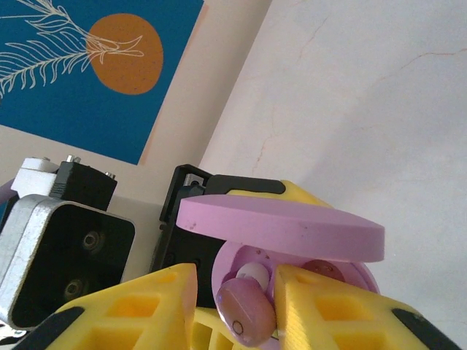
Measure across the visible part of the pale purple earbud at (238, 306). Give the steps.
Physical span ≈ 1.6 cm
Edge pixels: (217, 310), (269, 302)
Apparent span = √((269 − 217)² + (310 − 302)²) = 53 px
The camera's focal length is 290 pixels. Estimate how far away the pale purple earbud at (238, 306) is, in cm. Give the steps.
Distance from the camera = focal length × physical span ÷ apparent span = 290 × 1.6 ÷ 53 = 8.8 cm
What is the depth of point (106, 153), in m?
0.651
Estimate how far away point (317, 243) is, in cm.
6.6
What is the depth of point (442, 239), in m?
0.297
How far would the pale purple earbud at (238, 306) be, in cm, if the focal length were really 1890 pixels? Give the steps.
Distance from the camera = focal length × physical span ÷ apparent span = 1890 × 1.6 ÷ 53 = 57.1 cm
